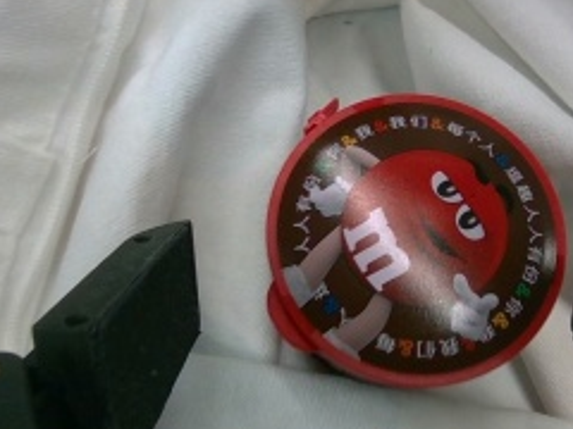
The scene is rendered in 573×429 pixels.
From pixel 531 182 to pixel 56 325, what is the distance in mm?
94

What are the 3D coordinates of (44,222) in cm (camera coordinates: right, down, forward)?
(-6.4, 0.2, 14.6)

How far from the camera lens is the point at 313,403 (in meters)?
0.138

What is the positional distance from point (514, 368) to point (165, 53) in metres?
0.141

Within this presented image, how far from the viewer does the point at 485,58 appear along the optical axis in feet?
0.496

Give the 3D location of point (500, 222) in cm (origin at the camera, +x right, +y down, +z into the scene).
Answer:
(4.5, 0.2, 10.5)

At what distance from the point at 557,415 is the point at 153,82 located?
0.148 meters

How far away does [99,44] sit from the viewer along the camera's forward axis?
135mm

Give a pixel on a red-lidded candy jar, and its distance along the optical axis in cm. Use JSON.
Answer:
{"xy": [416, 244], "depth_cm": 10.4}

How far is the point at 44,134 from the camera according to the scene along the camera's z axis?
139 millimetres

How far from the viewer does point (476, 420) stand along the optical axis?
13.7 cm

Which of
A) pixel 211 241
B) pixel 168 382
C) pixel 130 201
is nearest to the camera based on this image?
pixel 168 382

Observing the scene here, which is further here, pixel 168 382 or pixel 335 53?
pixel 335 53

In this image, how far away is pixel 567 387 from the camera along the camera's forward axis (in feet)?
0.484

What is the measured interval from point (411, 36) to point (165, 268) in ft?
0.403

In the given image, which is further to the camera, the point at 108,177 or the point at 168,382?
the point at 108,177

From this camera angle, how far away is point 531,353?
15.5 centimetres

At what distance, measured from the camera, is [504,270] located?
10.2 centimetres
